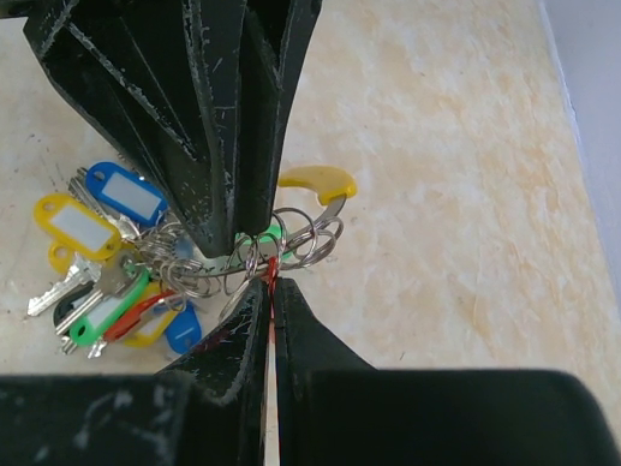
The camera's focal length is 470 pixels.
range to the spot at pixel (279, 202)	32 cm
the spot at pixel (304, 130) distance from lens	35 cm
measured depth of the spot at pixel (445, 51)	47 cm
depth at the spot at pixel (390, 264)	37 cm
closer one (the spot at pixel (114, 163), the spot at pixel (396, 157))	The spot at pixel (114, 163)
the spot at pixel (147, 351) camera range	25 cm
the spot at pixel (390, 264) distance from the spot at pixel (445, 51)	24 cm
